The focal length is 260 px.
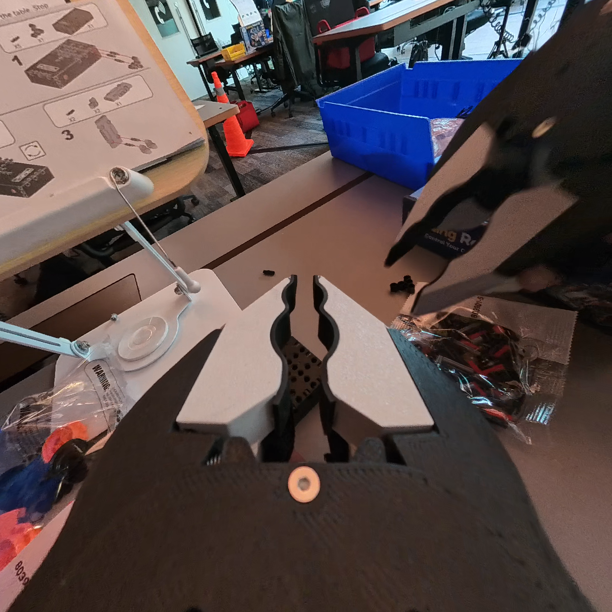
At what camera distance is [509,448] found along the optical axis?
175 millimetres

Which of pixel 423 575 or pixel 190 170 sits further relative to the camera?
pixel 190 170

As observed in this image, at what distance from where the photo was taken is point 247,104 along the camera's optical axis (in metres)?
3.390

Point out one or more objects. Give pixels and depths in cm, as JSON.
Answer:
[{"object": "black perforated block", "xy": [302, 361], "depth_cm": 22.7}]

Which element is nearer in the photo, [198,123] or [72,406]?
[198,123]

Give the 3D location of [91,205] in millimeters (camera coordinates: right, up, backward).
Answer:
(-145, 68, -174)

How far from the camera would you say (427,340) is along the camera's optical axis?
232 mm

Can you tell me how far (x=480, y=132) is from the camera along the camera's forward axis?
146mm

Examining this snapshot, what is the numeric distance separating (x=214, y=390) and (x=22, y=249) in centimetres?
19.9

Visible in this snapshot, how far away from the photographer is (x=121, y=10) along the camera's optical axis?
196mm

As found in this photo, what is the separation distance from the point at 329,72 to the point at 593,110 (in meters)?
2.984

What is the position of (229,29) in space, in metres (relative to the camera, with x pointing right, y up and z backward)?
(-1.471, 5.329, -4.948)

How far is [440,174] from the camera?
0.167 meters

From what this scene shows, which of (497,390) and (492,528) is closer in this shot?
(492,528)

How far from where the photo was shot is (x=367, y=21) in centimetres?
179.2

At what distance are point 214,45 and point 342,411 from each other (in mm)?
6664

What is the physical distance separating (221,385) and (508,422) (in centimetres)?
20.3

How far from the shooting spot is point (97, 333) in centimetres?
34.7
